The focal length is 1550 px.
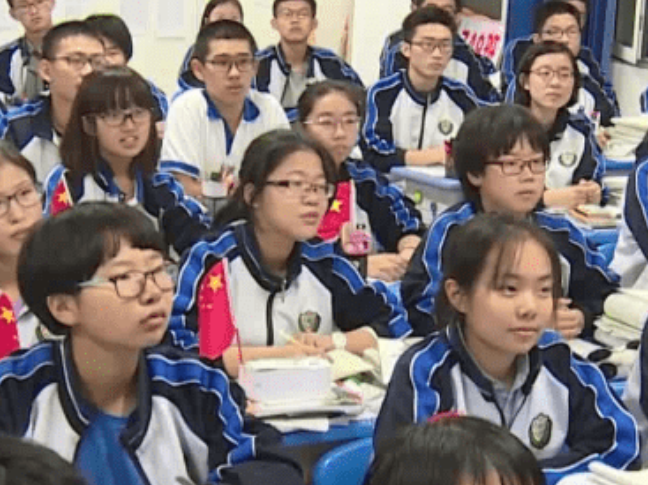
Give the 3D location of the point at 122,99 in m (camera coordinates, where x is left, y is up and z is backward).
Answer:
(0.58, 0.41, -4.47)

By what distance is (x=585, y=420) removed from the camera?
9.45 feet

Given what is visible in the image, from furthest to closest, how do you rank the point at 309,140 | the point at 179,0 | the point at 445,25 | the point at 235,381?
1. the point at 179,0
2. the point at 445,25
3. the point at 309,140
4. the point at 235,381

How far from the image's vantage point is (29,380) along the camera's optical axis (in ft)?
8.25

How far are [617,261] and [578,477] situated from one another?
7.19 feet

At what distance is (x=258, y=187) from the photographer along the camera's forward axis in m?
3.52

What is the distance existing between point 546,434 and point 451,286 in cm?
34

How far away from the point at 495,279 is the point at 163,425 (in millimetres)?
643

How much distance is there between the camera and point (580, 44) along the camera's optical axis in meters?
7.67

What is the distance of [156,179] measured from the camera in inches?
181

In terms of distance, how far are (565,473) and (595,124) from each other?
14.5 feet

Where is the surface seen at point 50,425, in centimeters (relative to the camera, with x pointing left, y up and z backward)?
(45, -30, -252)

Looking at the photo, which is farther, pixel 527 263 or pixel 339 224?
pixel 339 224

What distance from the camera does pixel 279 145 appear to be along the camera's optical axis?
3500 mm

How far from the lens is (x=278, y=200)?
11.5ft

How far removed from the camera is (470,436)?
1.71 metres

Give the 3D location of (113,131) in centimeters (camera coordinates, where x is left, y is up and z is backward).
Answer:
(61, 32, -450)

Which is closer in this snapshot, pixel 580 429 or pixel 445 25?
pixel 580 429

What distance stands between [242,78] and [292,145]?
1.86 m

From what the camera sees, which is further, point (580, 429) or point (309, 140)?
point (309, 140)

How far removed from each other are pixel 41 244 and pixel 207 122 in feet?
9.26

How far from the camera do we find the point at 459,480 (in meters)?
1.67

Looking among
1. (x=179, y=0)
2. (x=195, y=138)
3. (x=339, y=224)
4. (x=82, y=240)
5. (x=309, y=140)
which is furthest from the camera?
(x=179, y=0)
